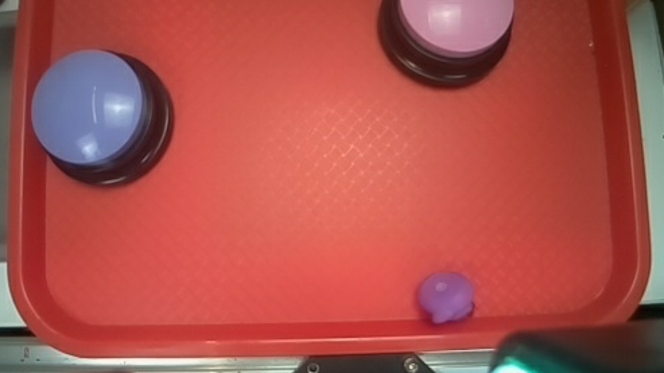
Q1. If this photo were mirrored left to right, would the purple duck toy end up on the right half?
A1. no

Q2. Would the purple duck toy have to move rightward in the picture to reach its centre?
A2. no

